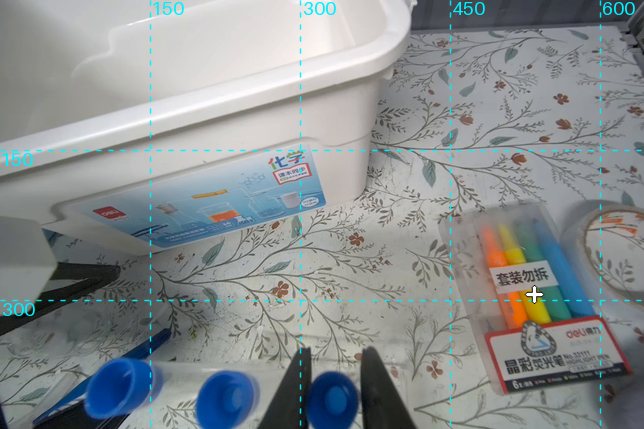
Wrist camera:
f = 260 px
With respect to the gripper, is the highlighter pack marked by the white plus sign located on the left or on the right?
Right
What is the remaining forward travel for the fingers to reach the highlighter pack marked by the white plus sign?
About 0.099 m
